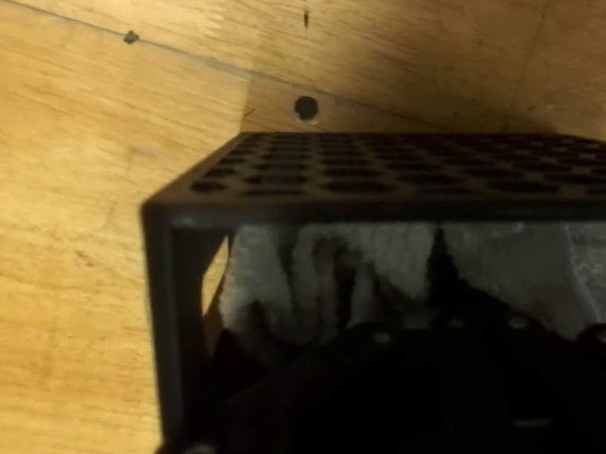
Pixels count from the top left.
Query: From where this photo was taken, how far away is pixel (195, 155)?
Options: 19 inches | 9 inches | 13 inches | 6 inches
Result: 9 inches
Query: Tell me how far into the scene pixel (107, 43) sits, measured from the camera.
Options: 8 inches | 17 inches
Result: 8 inches
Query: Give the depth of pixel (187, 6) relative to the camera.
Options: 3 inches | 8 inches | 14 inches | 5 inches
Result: 8 inches
